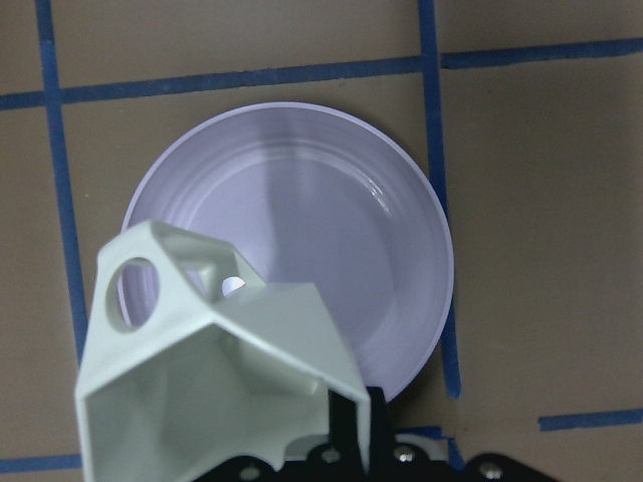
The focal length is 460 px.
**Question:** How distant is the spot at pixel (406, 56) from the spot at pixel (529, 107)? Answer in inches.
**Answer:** Roughly 3.3 inches in a straight line.

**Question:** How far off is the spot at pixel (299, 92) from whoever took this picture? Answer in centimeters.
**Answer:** That's 28.8 centimeters.

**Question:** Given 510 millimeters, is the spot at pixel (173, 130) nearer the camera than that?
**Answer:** Yes.

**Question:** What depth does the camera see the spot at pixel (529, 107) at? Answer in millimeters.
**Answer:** 288 millimeters.

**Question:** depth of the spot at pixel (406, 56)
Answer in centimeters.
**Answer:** 28.5 centimeters or so.

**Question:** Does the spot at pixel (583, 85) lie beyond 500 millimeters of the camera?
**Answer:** No.

